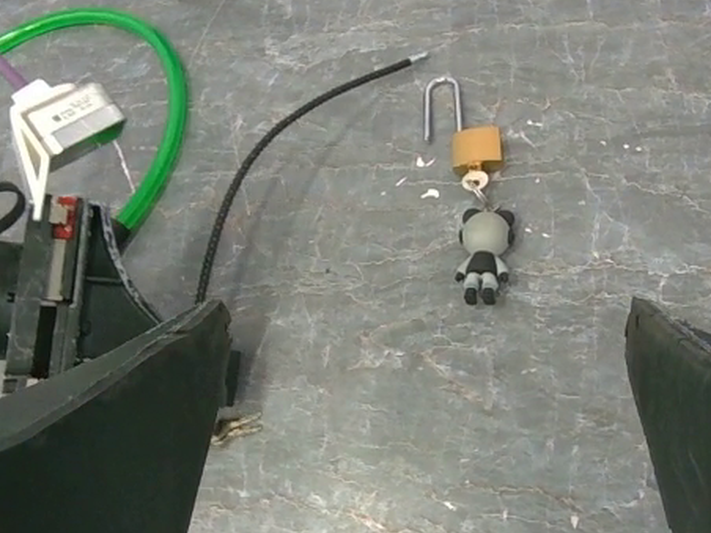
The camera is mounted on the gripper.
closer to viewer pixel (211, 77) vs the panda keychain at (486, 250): panda keychain at (486, 250)
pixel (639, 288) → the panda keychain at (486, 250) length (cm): 8.3
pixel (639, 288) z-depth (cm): 34.3
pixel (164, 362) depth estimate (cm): 11.9
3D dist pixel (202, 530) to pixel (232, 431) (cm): 5.2
